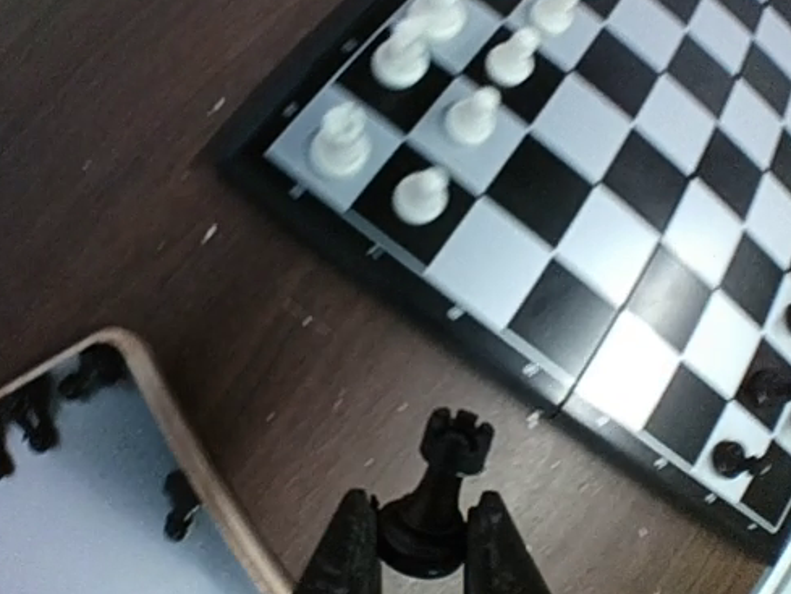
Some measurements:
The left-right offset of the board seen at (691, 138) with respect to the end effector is 10.9 centimeters to the right.
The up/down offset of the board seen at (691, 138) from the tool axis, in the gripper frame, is 4.0 centimeters up.
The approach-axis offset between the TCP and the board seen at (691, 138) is 13.6 centimeters.
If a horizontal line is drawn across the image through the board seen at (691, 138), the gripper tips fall below it.
